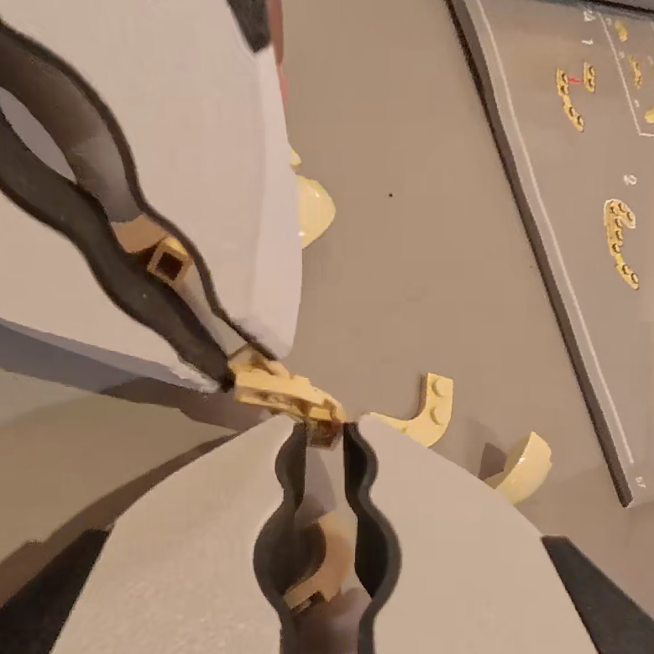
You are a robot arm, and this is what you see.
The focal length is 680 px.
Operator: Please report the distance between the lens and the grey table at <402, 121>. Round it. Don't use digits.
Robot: Twenty-two centimetres
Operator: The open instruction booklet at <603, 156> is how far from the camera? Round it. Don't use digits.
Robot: Twenty-five centimetres
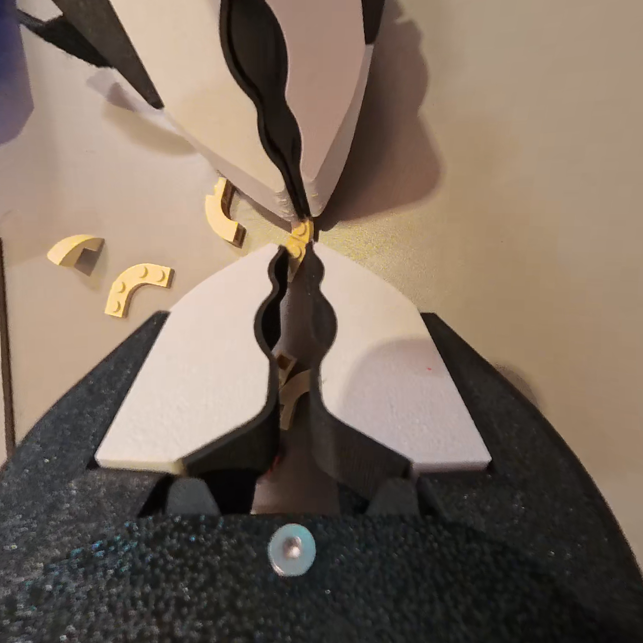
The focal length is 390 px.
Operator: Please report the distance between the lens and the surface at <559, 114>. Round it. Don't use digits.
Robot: Fourteen centimetres
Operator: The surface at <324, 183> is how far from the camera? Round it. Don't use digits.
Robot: Twelve centimetres
